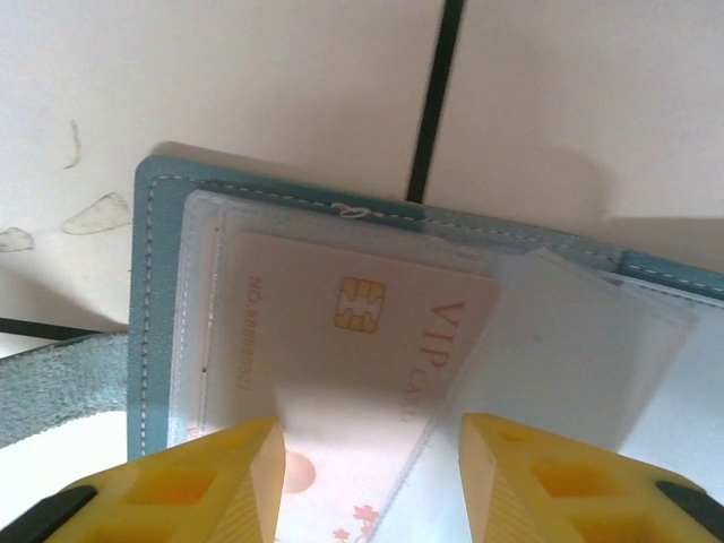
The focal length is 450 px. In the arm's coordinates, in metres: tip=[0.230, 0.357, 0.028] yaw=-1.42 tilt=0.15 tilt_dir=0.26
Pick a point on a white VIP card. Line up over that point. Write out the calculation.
White VIP card: at (345, 344)
Going straight down, the gripper lands at: (371, 426)
Offset right in the picture: about -0.005 m
Offset up in the picture: about 0.020 m
Picture right, in the arm's axes = (cos(yaw), sin(yaw)) = (cos(-1.42), sin(-1.42)) = (0.150, -0.989)
Picture up, in the arm's axes = (-sin(yaw), cos(yaw)) = (0.989, 0.150)
Move = offset right * picture right + offset up * picture up = -0.005 * (0.150, -0.989) + 0.020 * (0.989, 0.150) = (0.019, 0.008) m
Target = tip + move = (0.230, 0.357) + (0.019, 0.008) = (0.249, 0.365) m
Length of the move = sqrt(0.019^2 + 0.008^2) = 0.021 m
Already lined up (within 0.02 m)? 0.021 >= 0.02, so no
